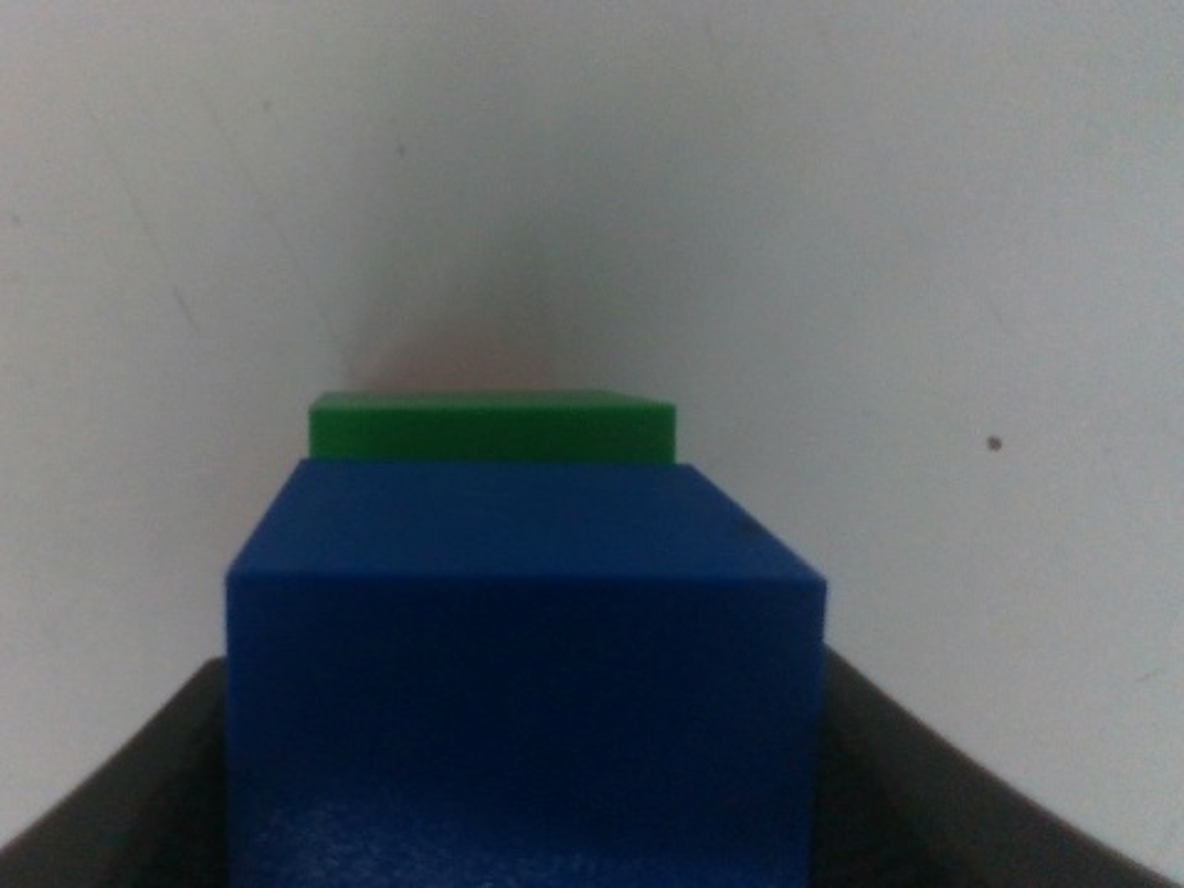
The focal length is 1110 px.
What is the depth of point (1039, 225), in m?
0.248
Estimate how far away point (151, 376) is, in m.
0.241
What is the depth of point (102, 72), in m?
0.235
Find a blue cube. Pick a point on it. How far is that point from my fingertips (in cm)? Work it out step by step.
Where the fingertips would meet: pixel (520, 718), depth ≈ 11.9 cm
Blue cube: pixel (524, 667), depth ≈ 11.3 cm
Forward = object depth − fingertip depth = 11.3 − 11.9 = -0.6 cm
Right of the fingertips ≈ 0.0 cm
Down from the fingertips ≈ -0.7 cm
Distance = √(forward² + right² + down²) = √((-0.6)² + 0.0² + (-0.7)²) = 0.9 cm
